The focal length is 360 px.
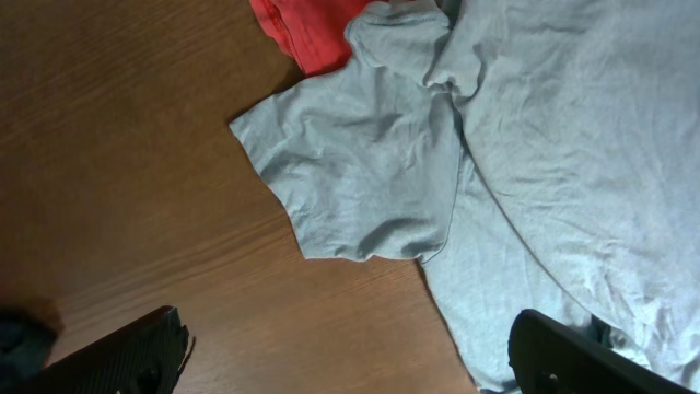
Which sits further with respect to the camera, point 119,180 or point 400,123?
point 119,180

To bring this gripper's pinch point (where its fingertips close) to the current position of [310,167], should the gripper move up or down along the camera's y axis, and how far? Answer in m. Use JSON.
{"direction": "up", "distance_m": 0.058}

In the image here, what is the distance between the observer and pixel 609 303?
34.3cm

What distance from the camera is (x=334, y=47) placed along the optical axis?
275 millimetres

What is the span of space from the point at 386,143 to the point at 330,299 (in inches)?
6.34

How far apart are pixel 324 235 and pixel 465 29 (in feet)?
0.648

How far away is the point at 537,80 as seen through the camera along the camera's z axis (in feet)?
0.904

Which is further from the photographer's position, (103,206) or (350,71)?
(103,206)

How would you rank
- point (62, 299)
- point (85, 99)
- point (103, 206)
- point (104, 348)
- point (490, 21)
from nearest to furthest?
point (104, 348), point (490, 21), point (85, 99), point (103, 206), point (62, 299)

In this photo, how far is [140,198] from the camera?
1.023 ft

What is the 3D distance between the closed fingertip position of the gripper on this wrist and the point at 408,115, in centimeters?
21.6

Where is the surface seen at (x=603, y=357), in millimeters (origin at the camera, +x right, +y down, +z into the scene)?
(48, 30, 66)

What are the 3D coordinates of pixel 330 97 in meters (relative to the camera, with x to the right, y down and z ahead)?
(-0.013, -0.078, 0.282)

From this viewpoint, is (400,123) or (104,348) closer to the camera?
(104,348)

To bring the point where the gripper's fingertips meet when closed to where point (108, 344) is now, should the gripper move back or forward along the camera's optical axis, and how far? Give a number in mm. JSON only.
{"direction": "back", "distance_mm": 26}

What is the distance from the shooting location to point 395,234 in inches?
12.49

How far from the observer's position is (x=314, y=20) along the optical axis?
26.9 cm

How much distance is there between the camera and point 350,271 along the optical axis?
33.7 cm

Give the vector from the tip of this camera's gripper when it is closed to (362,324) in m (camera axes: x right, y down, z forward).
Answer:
(0.016, 0.094, 0.259)

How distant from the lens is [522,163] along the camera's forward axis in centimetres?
29.3

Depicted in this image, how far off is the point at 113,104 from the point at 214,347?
0.245 m

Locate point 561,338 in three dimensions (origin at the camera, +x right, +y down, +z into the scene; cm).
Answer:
(4.6, 3.0, 7.5)

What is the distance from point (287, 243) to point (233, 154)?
92 millimetres

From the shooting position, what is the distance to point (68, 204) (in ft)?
1.023

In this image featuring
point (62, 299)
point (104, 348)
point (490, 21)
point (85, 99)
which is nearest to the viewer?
point (104, 348)

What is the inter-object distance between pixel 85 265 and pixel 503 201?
383 mm

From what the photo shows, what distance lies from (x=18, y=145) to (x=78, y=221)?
0.078 metres
